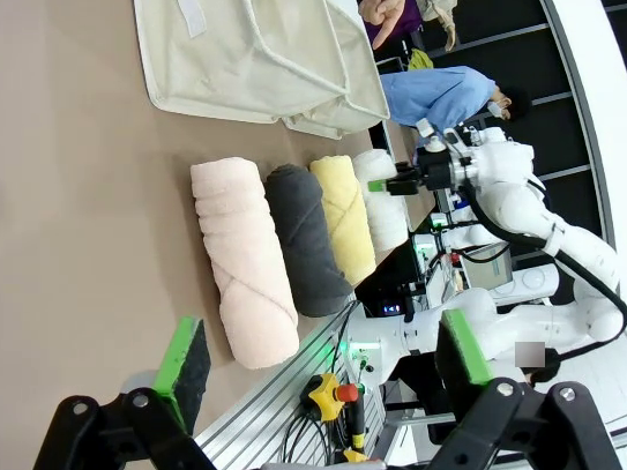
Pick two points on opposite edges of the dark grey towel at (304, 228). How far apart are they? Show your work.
Physical size ≈ 20.3 cm
Edge pixels: (288, 165), (327, 313)
Size in pixels = √((327 - 288)² + (313 - 165)²) = 153 px
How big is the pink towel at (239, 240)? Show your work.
Physical size ≈ 21.0 cm
Edge pixels: (220, 161), (271, 364)
Size in pixels = √((271 - 220)² + (364 - 161)²) = 209 px
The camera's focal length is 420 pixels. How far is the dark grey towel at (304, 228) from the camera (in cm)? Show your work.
Depth = focal length · physical size / size in pixels = 420 · 20.3 / 153 = 55.7 cm
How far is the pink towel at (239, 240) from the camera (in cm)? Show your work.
Depth = focal length · physical size / size in pixels = 420 · 21.0 / 209 = 42.2 cm
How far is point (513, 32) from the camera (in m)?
3.618
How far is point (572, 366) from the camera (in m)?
3.241
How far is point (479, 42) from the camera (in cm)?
377.4
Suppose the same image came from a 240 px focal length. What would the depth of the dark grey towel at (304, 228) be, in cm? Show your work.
Depth = focal length · physical size / size in pixels = 240 · 20.3 / 153 = 31.8 cm
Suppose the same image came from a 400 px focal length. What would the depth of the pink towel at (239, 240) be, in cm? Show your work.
Depth = focal length · physical size / size in pixels = 400 · 21.0 / 209 = 40.2 cm
